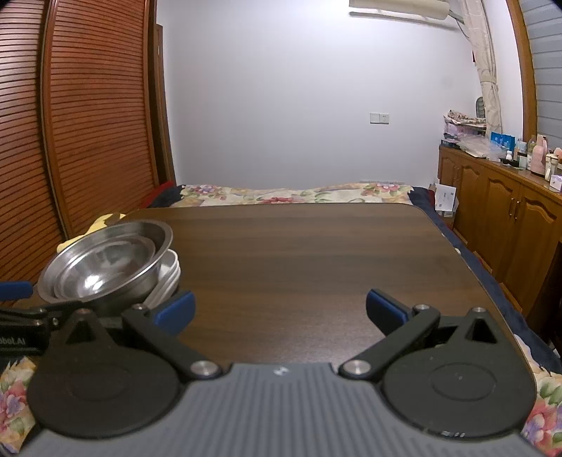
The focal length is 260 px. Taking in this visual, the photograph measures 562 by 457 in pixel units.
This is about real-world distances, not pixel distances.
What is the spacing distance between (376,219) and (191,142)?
2302 mm

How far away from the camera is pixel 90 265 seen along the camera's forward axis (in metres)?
0.266

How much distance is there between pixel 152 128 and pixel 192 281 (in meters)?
1.353

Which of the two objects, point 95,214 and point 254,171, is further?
point 254,171

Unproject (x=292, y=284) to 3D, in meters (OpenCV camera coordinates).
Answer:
(0.011, 0.062, 0.297)

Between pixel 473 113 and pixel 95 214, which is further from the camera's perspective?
pixel 473 113

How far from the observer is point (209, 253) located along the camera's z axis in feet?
1.237

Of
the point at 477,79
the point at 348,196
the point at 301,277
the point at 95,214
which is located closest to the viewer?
the point at 301,277

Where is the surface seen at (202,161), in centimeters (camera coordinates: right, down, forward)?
(-77.9, -67.5, 238.1)

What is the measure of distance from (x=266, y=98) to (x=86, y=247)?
7.020 ft

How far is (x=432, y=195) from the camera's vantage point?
136.5cm

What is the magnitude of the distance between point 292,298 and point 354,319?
71 millimetres

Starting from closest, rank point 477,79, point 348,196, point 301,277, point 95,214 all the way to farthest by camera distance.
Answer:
point 301,277, point 95,214, point 348,196, point 477,79

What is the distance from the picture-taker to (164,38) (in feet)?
6.153

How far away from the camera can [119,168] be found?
1075 millimetres

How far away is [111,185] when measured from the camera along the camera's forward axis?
3.387 ft

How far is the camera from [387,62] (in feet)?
5.788

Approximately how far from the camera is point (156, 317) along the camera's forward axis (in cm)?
8.6

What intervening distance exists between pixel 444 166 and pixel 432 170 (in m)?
0.158

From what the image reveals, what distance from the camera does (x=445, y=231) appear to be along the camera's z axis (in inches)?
39.47

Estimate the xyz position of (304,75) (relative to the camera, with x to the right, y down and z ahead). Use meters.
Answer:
(0.181, -1.323, 1.930)

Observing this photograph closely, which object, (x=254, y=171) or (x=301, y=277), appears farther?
(x=254, y=171)

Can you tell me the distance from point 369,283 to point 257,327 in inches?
5.38
